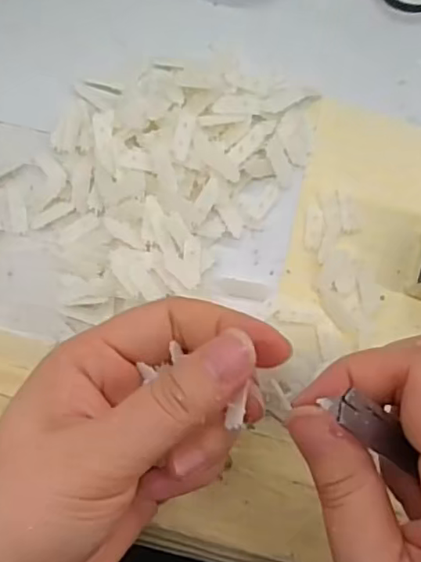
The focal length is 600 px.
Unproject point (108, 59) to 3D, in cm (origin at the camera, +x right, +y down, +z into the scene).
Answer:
(-4.4, -9.1, 27.8)

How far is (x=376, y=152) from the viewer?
278 mm

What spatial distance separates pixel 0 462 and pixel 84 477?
3.0cm

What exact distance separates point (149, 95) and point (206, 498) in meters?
0.17

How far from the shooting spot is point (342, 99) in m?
0.28

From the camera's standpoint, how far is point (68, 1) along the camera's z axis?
284mm

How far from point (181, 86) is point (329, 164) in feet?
0.23

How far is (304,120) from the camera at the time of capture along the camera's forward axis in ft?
0.91

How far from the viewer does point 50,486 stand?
0.17 metres

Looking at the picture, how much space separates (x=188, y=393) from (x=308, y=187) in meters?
0.13

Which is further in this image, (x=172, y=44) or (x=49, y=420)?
(x=172, y=44)

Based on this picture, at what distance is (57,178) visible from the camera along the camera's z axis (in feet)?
0.86

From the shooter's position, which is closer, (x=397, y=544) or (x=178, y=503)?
(x=397, y=544)

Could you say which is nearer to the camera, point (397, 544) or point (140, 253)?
point (397, 544)

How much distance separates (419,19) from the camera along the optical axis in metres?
0.29

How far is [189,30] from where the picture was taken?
11.16 inches

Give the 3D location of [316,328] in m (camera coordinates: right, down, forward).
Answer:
(0.045, 0.021, 0.258)

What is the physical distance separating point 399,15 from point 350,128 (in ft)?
0.18

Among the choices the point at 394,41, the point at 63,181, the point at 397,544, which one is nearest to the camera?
the point at 397,544

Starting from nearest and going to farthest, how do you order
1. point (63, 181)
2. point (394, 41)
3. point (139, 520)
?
1. point (139, 520)
2. point (63, 181)
3. point (394, 41)

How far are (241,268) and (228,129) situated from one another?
57 millimetres

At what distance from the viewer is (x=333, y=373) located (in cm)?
18.2

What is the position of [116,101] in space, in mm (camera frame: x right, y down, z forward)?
(-40, -72, 269)
